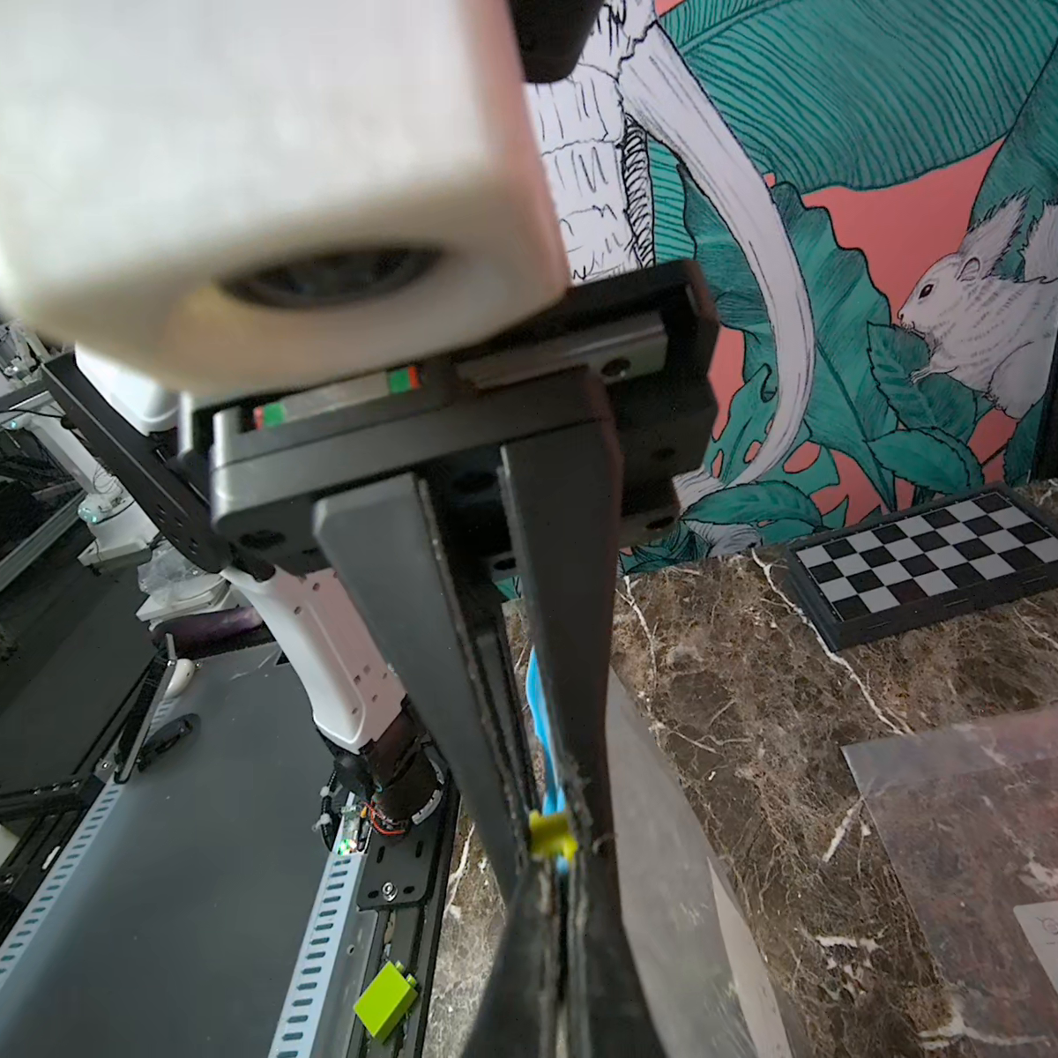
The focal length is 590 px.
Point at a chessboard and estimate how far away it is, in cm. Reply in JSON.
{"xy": [935, 549], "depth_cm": 61.1}
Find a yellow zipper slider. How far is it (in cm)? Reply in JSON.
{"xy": [548, 834], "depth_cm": 9.5}
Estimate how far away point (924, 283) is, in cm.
61.7
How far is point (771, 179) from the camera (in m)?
0.565
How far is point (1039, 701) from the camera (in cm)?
50.4
